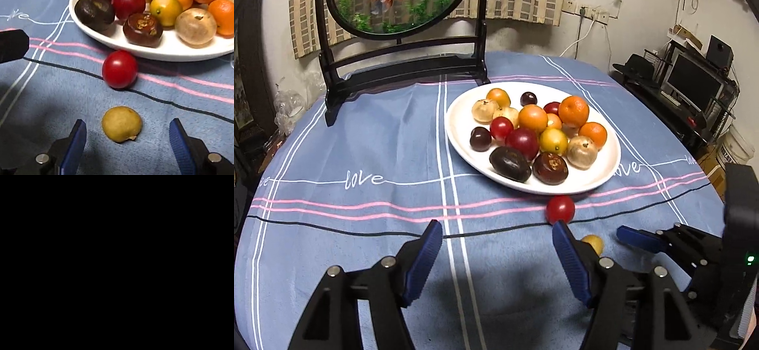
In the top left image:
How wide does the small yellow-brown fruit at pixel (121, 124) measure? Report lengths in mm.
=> 29
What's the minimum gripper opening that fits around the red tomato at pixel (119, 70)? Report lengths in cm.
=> 3.1
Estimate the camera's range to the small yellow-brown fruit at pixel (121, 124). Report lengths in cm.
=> 12.4
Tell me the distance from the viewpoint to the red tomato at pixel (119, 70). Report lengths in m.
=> 0.149
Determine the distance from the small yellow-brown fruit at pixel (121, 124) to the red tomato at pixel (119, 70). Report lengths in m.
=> 0.046
